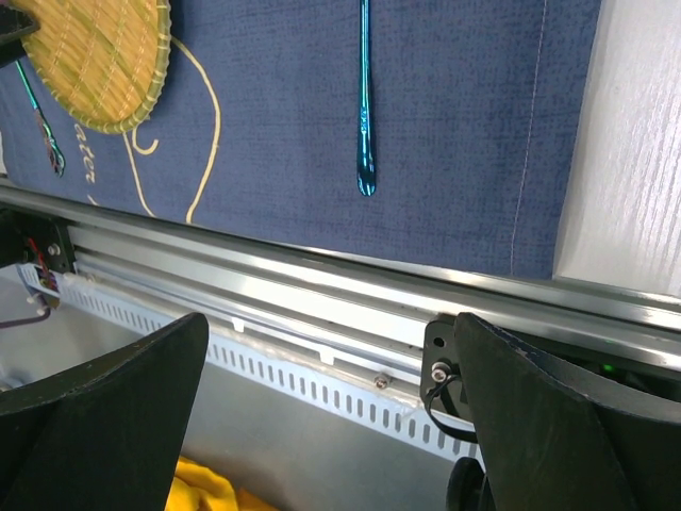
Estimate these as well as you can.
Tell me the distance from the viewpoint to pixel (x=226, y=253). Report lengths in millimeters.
Estimated at 341 mm.
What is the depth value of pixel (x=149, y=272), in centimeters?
I'd say 40.9 cm.
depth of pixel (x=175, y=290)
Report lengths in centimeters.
Depth: 39.5 cm.
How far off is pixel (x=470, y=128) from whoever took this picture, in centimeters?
20.8 cm or so.
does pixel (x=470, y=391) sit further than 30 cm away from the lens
no
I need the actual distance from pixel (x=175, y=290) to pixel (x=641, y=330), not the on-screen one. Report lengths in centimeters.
They're about 36.1 cm apart.
